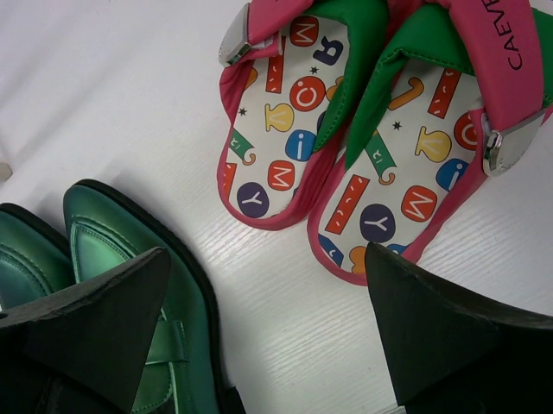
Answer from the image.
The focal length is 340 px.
1. How far to go forward till I'm level with the flip-flop @ (417, 157)?
3.5 inches
2. do i go right to grab the flip-flop @ (417, 157)?
yes
